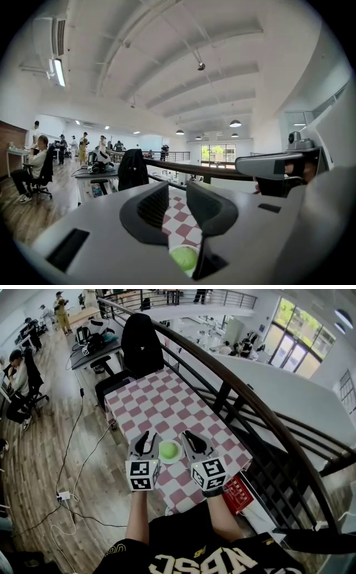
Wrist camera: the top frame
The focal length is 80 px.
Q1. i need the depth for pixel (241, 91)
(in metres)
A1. 2.88 metres.

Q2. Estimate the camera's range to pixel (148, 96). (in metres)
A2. 3.82 metres.

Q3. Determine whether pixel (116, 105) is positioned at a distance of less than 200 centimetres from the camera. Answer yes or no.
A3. No.

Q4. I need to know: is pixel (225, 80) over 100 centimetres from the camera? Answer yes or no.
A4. Yes.

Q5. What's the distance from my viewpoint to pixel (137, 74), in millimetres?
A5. 2360 millimetres.

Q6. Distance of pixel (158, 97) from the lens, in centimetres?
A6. 395 centimetres.

